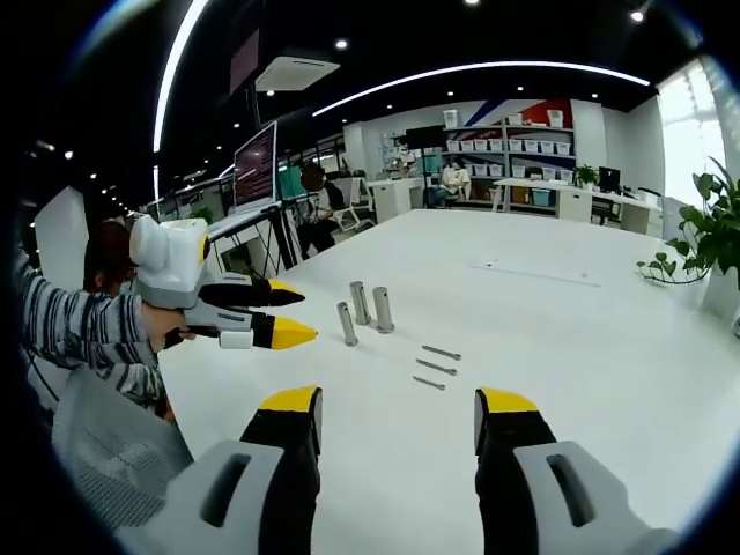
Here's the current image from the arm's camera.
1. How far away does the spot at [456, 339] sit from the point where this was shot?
approximately 31.0 cm
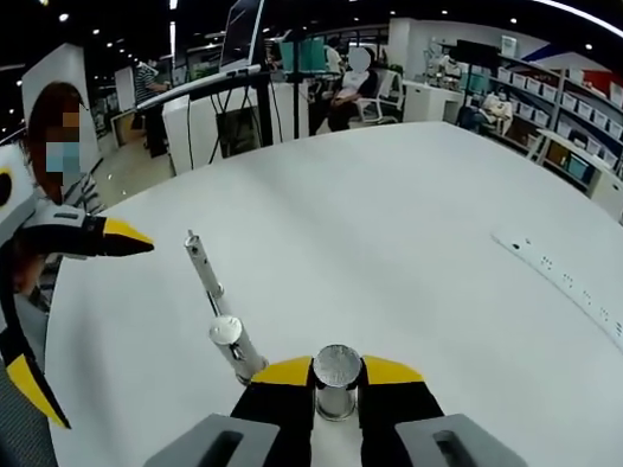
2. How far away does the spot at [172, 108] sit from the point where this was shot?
approximately 154.6 cm
